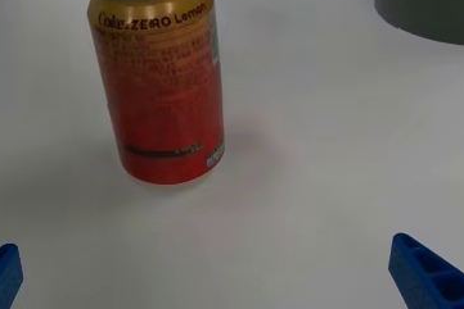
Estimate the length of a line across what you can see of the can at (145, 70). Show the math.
Actual size ≈ 6.2 cm
Endpoints: (102, 75), (218, 64)
Size in pixels = √((218 - 102)² + (75 - 64)²) = 117 px
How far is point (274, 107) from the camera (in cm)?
36.4
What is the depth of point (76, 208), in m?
0.288
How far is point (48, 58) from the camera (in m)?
0.447
